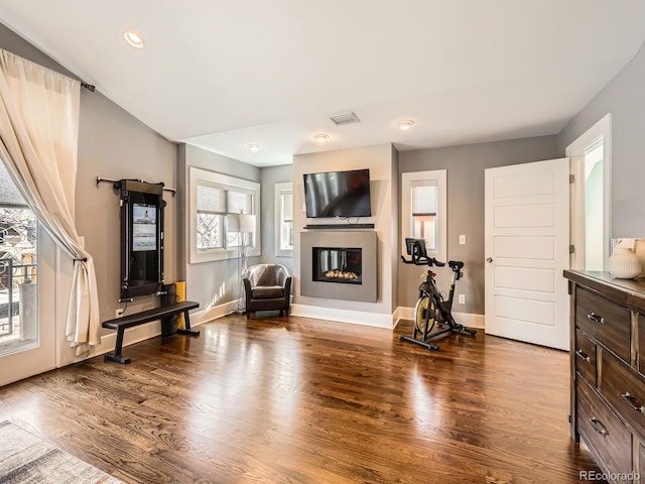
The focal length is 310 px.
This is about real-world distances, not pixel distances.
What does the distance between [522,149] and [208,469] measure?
4.46 metres

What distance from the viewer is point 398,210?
14.7 ft

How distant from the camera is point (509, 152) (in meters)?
3.92

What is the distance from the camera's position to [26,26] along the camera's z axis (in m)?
2.54

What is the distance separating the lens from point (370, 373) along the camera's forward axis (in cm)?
274

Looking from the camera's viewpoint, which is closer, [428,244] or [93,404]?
[93,404]

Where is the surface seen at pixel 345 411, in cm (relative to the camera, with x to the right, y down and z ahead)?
(16, 116, 214)

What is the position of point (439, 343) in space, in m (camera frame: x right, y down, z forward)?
(1.33, 1.15, 3.53)

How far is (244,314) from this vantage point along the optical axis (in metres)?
4.83

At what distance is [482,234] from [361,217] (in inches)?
62.7

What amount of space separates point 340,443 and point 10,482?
1645mm

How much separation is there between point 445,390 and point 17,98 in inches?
162

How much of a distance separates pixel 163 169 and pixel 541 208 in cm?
451

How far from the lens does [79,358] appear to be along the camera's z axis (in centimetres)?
303

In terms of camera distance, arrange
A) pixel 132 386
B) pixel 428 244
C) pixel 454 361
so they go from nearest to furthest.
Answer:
pixel 132 386 < pixel 454 361 < pixel 428 244

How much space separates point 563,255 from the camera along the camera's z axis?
332 centimetres

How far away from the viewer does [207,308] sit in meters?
4.47

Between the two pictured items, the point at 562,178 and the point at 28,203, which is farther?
the point at 562,178

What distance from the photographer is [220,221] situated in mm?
4832

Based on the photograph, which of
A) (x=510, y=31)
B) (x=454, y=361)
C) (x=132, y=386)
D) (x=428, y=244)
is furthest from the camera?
(x=428, y=244)

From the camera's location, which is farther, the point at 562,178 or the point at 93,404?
the point at 562,178

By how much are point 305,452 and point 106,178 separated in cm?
325

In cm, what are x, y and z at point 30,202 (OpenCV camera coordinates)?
(-241, -33, 257)
